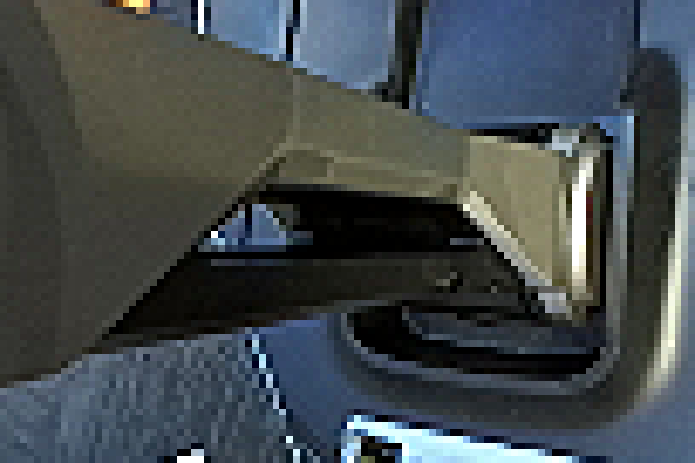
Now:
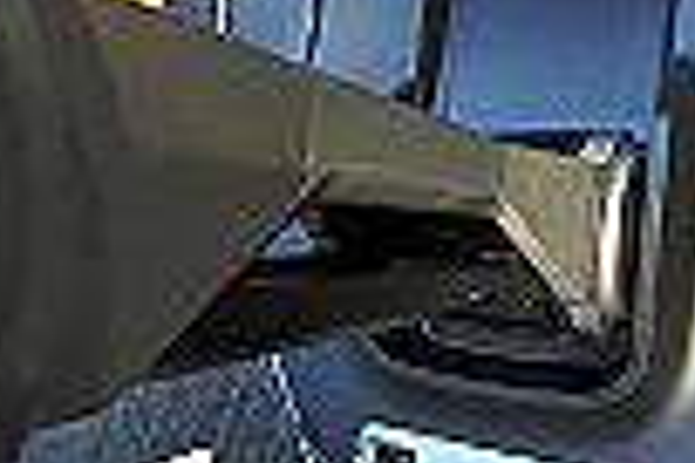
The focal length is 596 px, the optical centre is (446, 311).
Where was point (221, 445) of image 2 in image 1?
[214, 450]
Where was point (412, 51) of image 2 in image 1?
[388, 50]
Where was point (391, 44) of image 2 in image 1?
[367, 43]
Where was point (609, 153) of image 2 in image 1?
[575, 145]
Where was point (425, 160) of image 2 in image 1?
[382, 146]
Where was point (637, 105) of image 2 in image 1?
[603, 98]
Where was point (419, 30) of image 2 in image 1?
[393, 29]
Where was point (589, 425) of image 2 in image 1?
[566, 411]
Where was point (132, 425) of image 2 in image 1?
[126, 432]
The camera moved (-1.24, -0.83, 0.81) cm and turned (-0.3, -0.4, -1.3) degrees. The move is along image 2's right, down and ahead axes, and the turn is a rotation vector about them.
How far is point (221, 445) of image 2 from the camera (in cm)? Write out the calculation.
Same point in image 1: (214, 450)
Lens distortion: small
With the camera's turn undone = (214, 450) rotated by (0.3, 0.4, 1.3) degrees = (216, 441)
Disparity in x = 216 - 221 = -5 px, too small to triangulate
Estimated depth ≈ 105.0 cm
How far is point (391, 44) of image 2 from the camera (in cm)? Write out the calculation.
Same point in image 1: (367, 43)
Lens distortion: small
With the camera's turn undone = (367, 43) rotated by (0.3, 0.4, 1.3) degrees = (377, 38)
Disparity in x = 377 - 391 = -14 px
Pixels from centre = 377 - 446 = -69 px
Depth = (focal length * move right - pixels from centre * move ahead) / disparity = (596 * (-1.24) - (-69) * 0.81) / (-14) = (-739.04 - (-55.89)) / (-14) = -683.15 / (-14) = 48.8 cm
